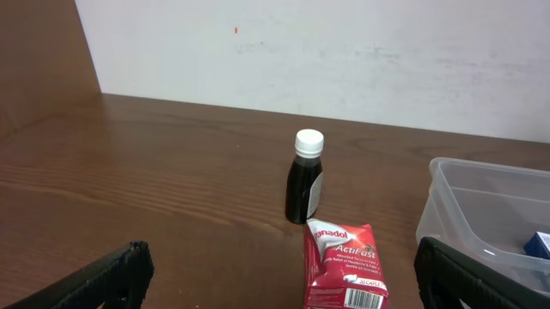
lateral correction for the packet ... right
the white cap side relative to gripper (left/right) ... right
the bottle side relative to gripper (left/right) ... right
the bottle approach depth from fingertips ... 19.6 cm
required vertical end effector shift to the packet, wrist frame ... 12.7 cm down
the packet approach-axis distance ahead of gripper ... 9.6 cm
